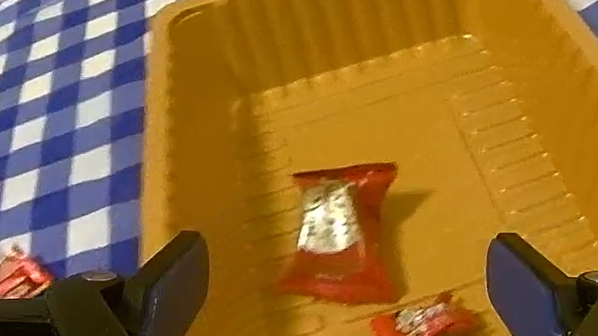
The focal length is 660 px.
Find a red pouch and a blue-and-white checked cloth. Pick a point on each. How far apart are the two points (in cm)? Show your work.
Red pouch: at (337, 263), depth ≈ 28.5 cm
Blue-and-white checked cloth: at (27, 95), depth ≈ 48.0 cm
Difference across the image ≈ 25.7 cm
Depth difference = 48.0 − 28.5 = 19.5 cm
Distance = √(difference across the image² + depth difference²) = √(25.7² + 19.5²) = 32.3 cm
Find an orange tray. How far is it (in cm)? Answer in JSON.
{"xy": [430, 51], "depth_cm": 41.4}
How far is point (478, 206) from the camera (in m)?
0.318
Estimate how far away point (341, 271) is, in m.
0.285
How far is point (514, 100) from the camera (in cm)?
36.6
